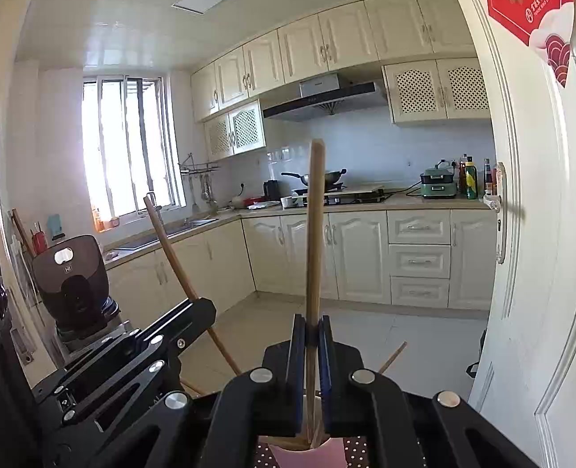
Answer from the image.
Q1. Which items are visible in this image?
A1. Visible items include a black gripper, wooden sticks, a pink container, cream-coloured cabinets, a range hood, a pan on a stove, bottles, a window and a white door.

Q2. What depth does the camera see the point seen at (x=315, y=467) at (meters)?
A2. 0.19 metres

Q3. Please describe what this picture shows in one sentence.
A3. The picture shows a kitchen with cream-coloured cabinets, seen through an open doorway, with a black gripper and several wooden sticks in a pink container in the foreground.

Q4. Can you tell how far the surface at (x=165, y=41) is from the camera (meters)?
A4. 1.59 metres

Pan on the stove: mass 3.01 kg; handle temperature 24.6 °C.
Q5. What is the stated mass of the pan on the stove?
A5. 3.01 kg

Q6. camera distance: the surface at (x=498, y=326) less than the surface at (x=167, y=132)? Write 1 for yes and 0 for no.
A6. 1

